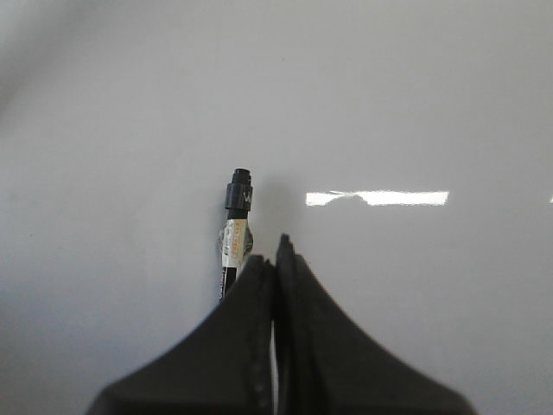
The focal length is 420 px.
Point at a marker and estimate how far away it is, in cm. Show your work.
Location: (237, 235)
Edges: (223, 234), (252, 235)
Size in the image = sqrt((252 - 223)^2 + (235 - 234)^2) = 29 px
Real size ≈ 2.5 cm
Distance from the camera = focal length * real size / size in the image = 420 * 2.5 / 29 = 36.2 cm
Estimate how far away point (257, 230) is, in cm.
37.0
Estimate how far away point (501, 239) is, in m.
0.365
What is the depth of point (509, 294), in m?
0.359
